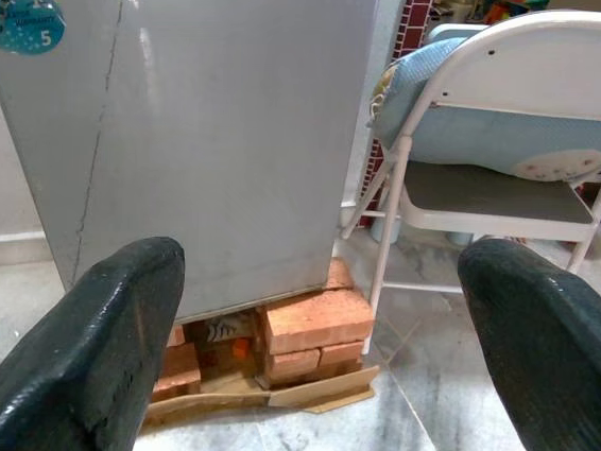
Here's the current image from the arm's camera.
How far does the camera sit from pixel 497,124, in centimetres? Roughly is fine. 77 centimetres from the camera.
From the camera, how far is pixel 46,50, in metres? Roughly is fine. Its depth is about 0.43 metres.
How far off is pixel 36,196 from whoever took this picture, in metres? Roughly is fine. It's roughly 0.52 metres from the lens.
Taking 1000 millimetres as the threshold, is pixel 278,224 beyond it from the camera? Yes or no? no
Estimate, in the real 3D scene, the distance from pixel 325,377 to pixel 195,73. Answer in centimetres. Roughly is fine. Somewhere around 66 centimetres.
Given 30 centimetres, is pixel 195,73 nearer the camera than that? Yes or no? no
